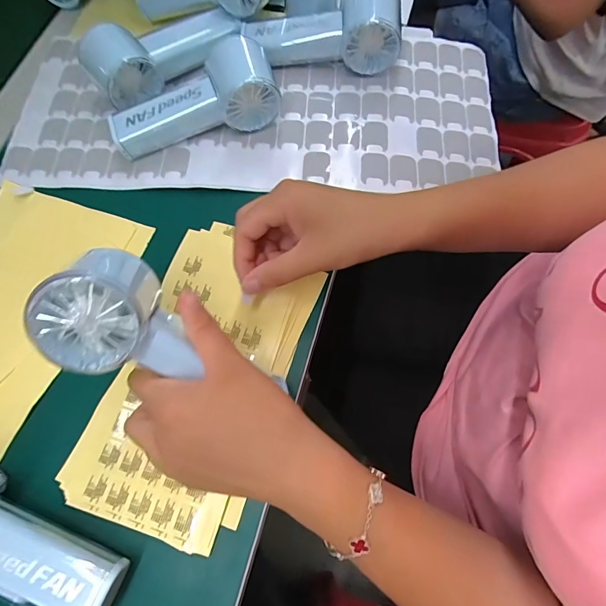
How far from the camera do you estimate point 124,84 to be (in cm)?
36.8

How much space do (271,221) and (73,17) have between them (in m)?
0.422

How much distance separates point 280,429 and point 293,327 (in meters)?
0.106

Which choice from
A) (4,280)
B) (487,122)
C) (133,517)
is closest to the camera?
(133,517)

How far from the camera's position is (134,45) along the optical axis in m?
0.359

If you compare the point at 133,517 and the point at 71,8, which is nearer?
the point at 133,517

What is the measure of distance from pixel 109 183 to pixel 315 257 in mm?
230

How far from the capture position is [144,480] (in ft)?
0.878

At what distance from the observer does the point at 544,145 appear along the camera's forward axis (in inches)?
28.64

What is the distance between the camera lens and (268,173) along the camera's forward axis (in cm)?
35.6

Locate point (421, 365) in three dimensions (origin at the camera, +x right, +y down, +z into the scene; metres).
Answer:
(0.142, 0.075, 0.467)

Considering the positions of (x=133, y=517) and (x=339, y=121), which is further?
(x=339, y=121)

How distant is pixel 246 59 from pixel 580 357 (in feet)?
1.065

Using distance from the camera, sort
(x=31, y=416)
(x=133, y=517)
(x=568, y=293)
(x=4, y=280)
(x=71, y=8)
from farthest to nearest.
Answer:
(x=71, y=8) → (x=4, y=280) → (x=31, y=416) → (x=133, y=517) → (x=568, y=293)

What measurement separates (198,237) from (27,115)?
234 millimetres

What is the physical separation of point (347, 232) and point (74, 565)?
260mm

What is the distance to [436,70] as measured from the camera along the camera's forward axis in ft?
1.296

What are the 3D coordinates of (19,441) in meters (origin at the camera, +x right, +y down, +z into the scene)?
(-0.214, 0.104, 0.293)

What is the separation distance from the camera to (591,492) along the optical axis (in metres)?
0.184

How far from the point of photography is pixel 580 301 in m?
0.209

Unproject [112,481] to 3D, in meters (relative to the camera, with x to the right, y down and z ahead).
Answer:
(-0.131, 0.123, 0.268)

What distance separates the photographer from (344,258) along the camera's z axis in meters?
0.255

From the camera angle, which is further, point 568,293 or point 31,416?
point 31,416
